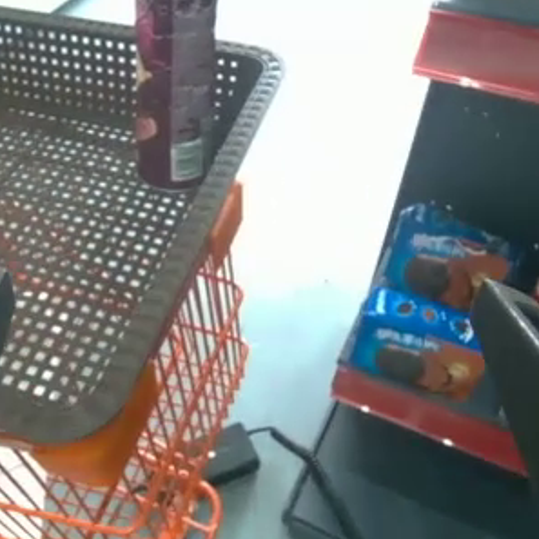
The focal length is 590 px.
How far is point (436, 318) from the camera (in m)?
0.637
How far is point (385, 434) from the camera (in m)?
1.144
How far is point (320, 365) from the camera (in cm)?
136.5
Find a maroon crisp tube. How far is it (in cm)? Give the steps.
Pixel: (164, 88)
Endpoints: (137, 92), (213, 92)
Apparent span = 213 - 137 = 76 px
Physical span ≈ 5.2 cm
Depth = focal length * physical span / apparent span = 590 * 5.2 / 76 = 40.4 cm
